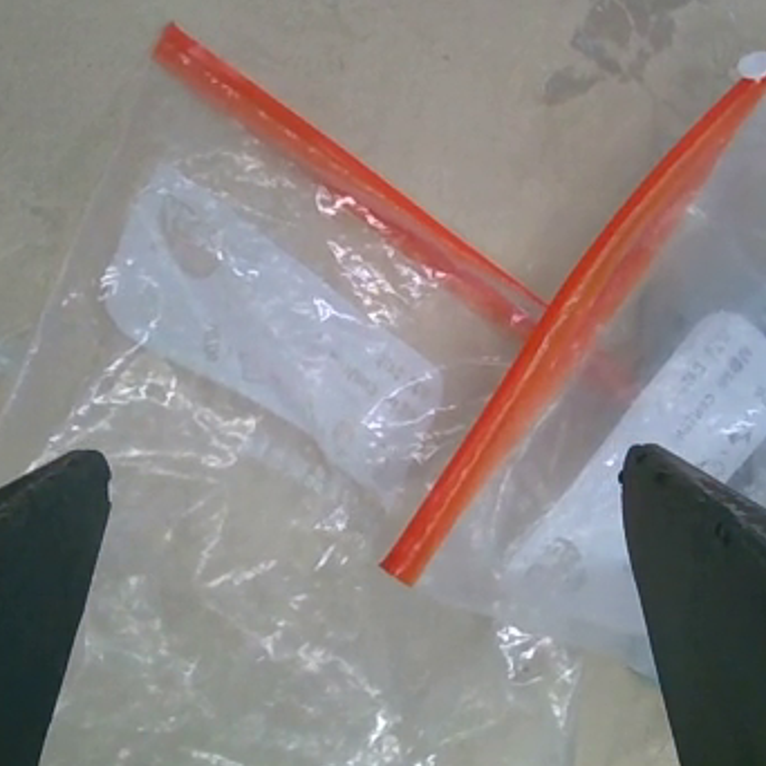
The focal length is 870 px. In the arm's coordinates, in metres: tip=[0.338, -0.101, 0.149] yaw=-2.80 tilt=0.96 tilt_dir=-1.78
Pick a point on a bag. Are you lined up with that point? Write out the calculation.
Bag: pixel (272, 337)
Where the gripper would land, going straight down: (103, 383)
Error right in the image ≈ 0.055 m
Error up in the image ≈ 0.011 m
Image right, in the arm's axes = (cos(yaw), sin(yaw)) = (cos(-2.80), sin(-2.80)) = (-0.942, -0.335)
Image up, in the arm's axes = (-sin(yaw), cos(yaw)) = (0.335, -0.942)
Move = error right × image right + error up × image up = 0.055 × (-0.942, -0.335) + 0.011 × (0.335, -0.942) = (-0.048, -0.029) m
Target = tip + move = (0.338, -0.101) + (-0.048, -0.029) = (0.290, -0.130) m
Length of the move = √((-0.048)² + (-0.029)²) = 0.056 m
Lined up (within 0.02 m)? 0.056 ≥ 0.02, so no
